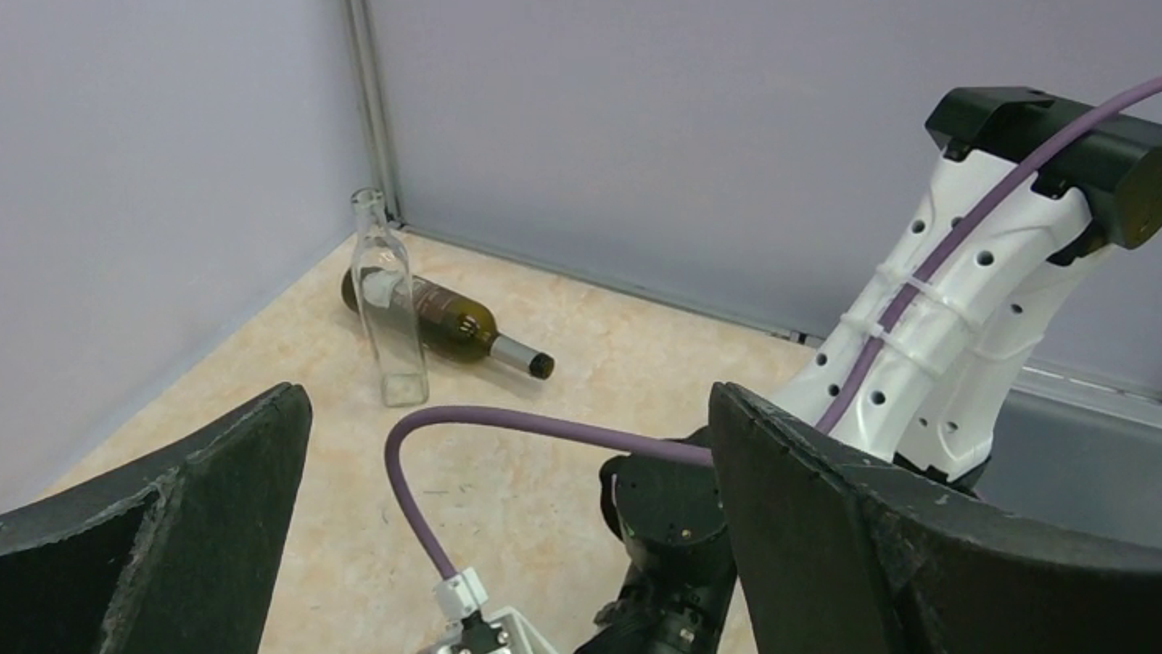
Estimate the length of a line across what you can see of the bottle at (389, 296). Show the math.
True size ≈ 5.4 cm
Endpoints: (360, 303), (412, 292)
Size in pixels = √((412 - 360)² + (303 - 292)²) = 53 px
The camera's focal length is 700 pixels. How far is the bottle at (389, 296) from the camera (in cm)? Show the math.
Distance from the camera = focal length · true size / size in pixels = 700 · 5.4 / 53 = 71.3 cm
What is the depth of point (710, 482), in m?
0.326
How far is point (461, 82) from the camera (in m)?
0.939
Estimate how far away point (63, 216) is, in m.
0.678
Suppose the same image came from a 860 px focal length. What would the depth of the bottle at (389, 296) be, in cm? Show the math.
Distance from the camera = focal length · true size / size in pixels = 860 · 5.4 / 53 = 87.6 cm
